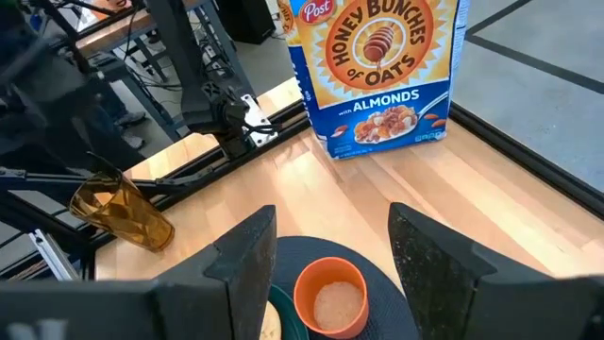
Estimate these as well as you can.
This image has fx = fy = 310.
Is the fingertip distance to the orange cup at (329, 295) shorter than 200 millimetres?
No
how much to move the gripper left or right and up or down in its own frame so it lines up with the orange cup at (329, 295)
28 millimetres to the right; 247 millimetres down
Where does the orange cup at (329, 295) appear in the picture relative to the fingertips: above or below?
Below
